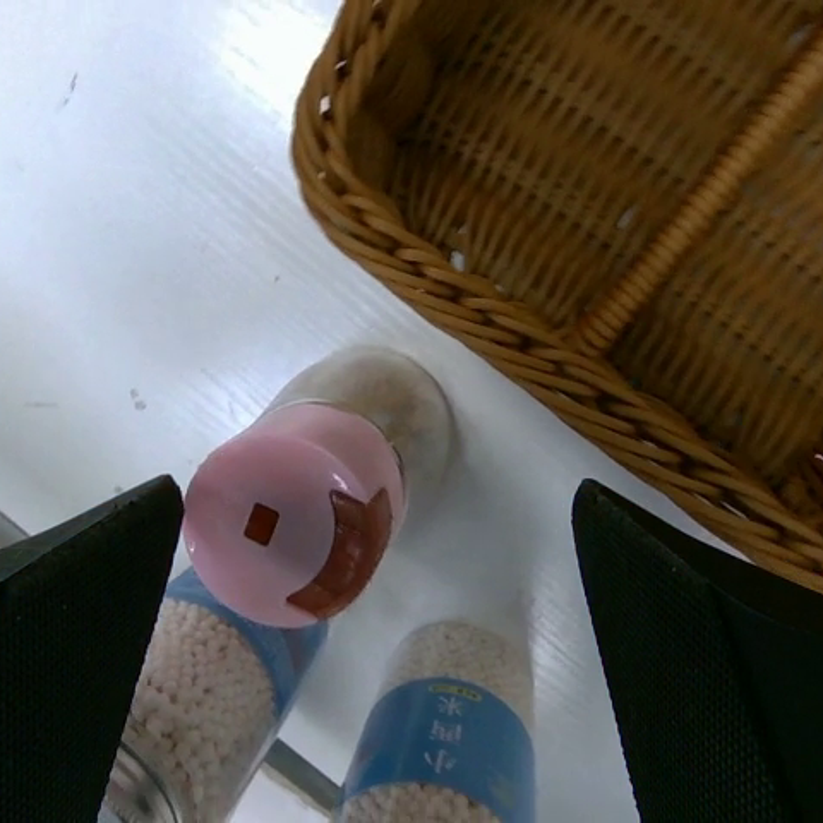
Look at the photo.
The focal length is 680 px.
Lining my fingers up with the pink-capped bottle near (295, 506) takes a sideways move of 17 millimeters to the left.
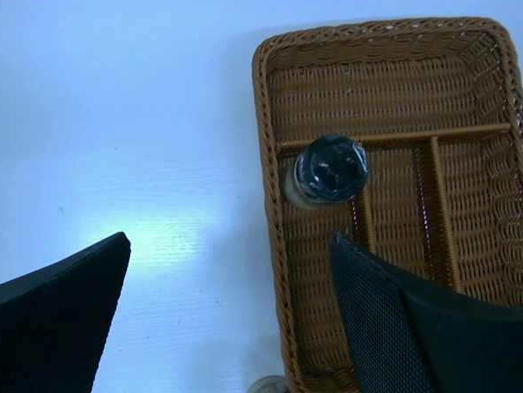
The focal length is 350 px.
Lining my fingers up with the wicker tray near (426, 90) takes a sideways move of 235 millimeters to the right.
